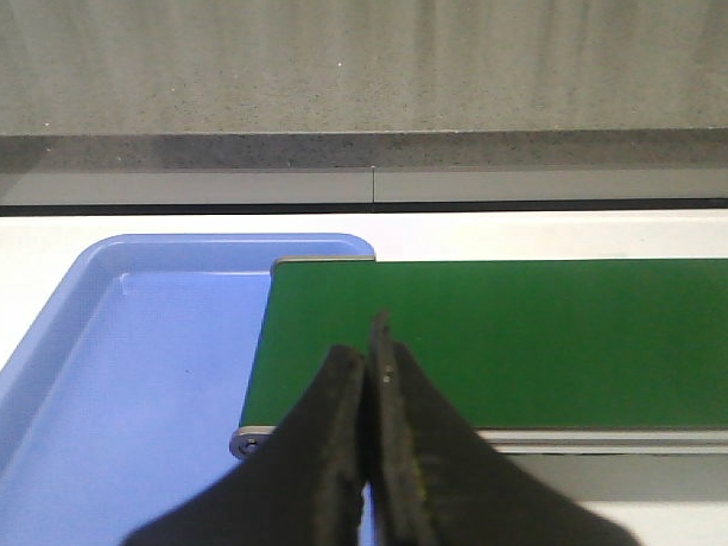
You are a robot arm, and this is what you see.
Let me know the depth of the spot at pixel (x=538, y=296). 16.1 inches
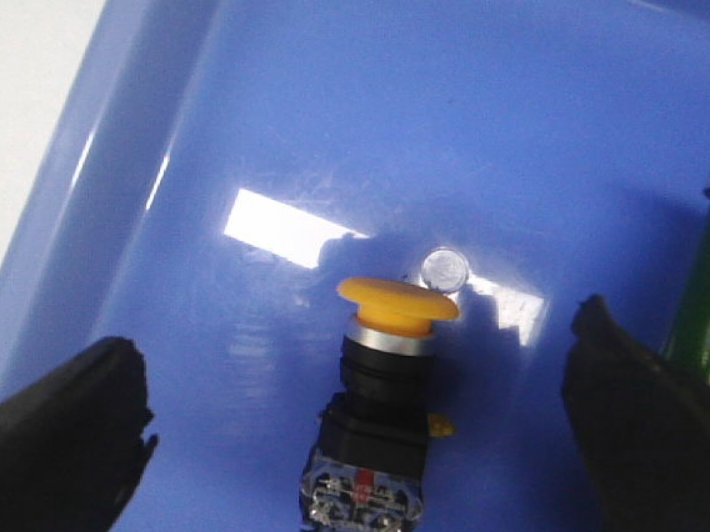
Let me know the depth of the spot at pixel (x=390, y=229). 8.6 inches
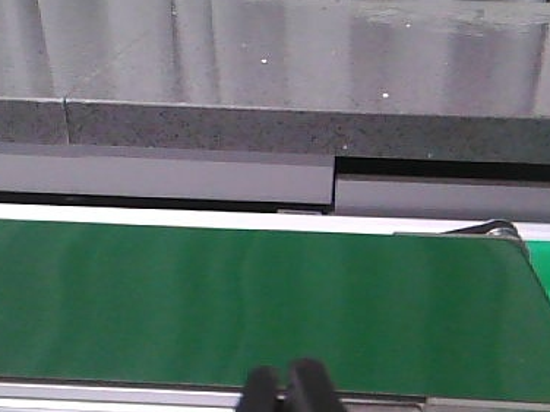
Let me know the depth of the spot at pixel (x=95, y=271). 15.5 inches
